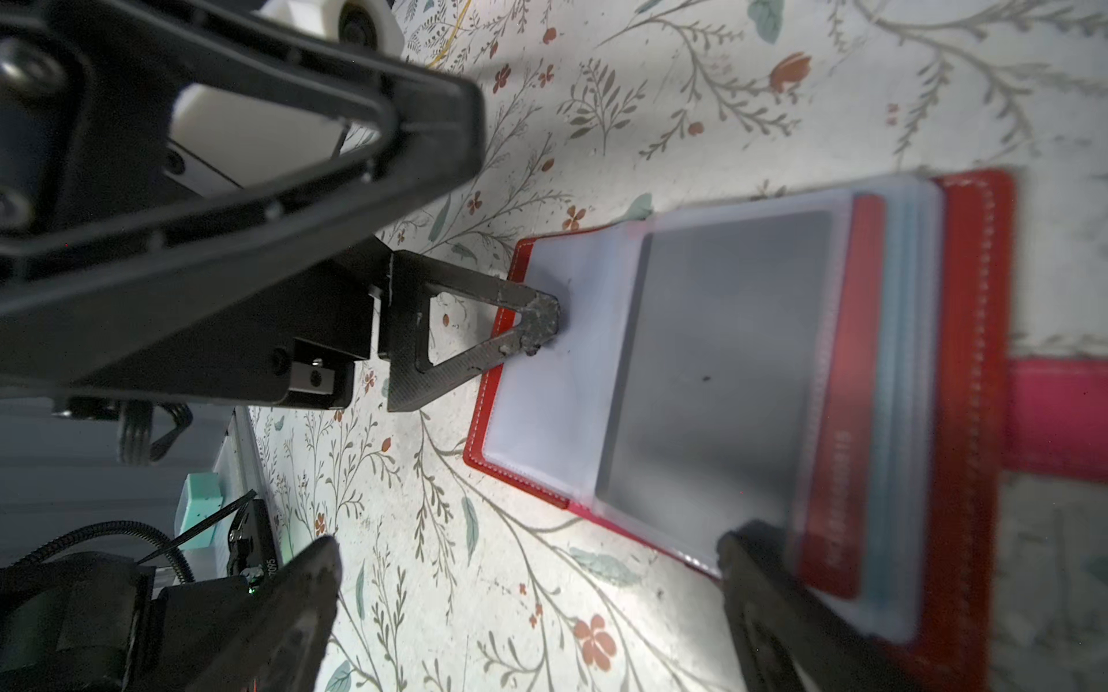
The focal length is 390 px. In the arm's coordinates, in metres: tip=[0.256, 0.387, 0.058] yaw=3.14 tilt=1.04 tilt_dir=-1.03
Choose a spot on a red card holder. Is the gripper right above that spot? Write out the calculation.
Red card holder: pixel (944, 657)
Going straight down, the gripper lands at: (631, 546)
Gap right in the image: about 0.070 m
Gap up in the image: about -0.013 m
Image right, in the arm's axes = (cos(yaw), sin(yaw)) = (cos(3.14), sin(3.14)) = (-1.000, 0.002)
Image up, in the arm's axes = (-sin(yaw), cos(yaw)) = (-0.002, -1.000)
Move = gap right * image right + gap up * image up = 0.070 * (-1.000, 0.002) + (-0.013) * (-0.002, -1.000) = (-0.070, 0.013) m
New position = tip + move = (0.256, 0.387) + (-0.070, 0.013) = (0.186, 0.400) m
Distance to move = sqrt((-0.070)^2 + 0.013^2) = 0.071 m
Lined up (within 0.02 m)? 0.071 >= 0.02, so no
